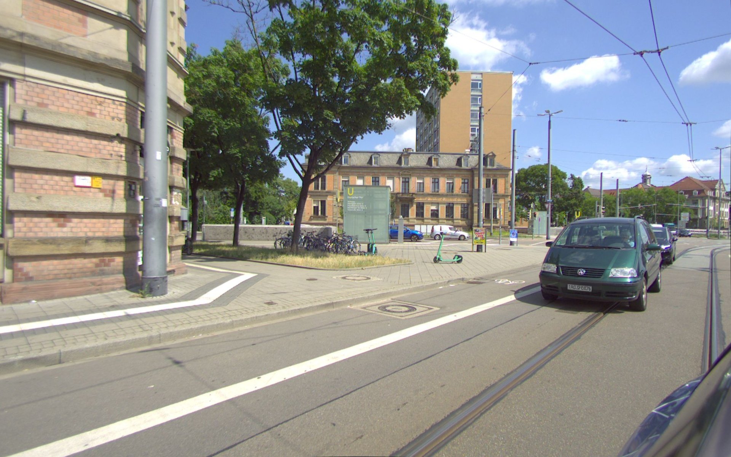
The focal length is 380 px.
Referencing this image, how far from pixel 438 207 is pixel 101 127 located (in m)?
61.5

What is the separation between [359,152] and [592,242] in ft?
199

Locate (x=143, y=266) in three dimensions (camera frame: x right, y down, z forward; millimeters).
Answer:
(-3807, 702, 6618)

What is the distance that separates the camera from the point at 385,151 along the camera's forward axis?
67.8 meters

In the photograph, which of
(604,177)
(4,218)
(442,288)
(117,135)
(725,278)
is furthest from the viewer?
(604,177)

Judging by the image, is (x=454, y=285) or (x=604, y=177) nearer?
(x=454, y=285)

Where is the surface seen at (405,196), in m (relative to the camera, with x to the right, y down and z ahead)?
(7.58, -4.50, 63.92)

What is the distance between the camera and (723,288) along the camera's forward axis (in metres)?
9.50

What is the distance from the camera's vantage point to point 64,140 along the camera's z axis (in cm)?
634

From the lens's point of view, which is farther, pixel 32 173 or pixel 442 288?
pixel 442 288

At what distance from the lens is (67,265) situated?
641 centimetres

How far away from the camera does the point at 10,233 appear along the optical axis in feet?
19.5

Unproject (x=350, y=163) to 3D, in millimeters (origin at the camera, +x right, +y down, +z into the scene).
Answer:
(-1754, -10051, 65216)

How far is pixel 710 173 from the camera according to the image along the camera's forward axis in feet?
97.6

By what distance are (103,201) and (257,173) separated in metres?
12.0

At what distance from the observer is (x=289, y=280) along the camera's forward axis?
8.84 metres

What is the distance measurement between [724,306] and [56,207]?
1221 centimetres

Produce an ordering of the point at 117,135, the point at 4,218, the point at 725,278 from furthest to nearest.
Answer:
the point at 725,278, the point at 117,135, the point at 4,218

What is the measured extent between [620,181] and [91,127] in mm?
85510

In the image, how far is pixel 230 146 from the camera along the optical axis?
19.6m

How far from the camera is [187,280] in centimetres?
805

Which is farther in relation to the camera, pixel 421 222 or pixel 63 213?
pixel 421 222

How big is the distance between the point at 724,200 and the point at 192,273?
81071 millimetres
